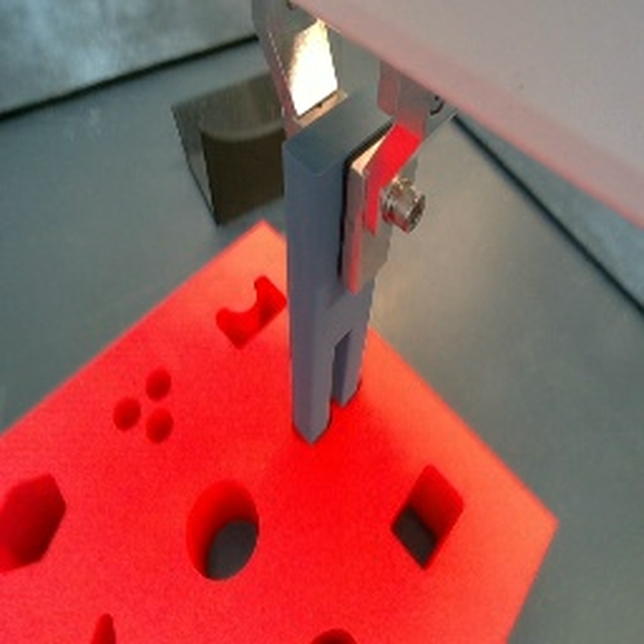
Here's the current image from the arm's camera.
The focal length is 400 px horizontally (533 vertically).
Of the spot at pixel (481,343) and the spot at pixel (459,514), the one nearer the lens is the spot at pixel (459,514).
The estimated depth of the spot at pixel (222,438) from the camera is 21.2 cm.
The estimated depth of the spot at pixel (169,484) from the camera is 20.1 cm.
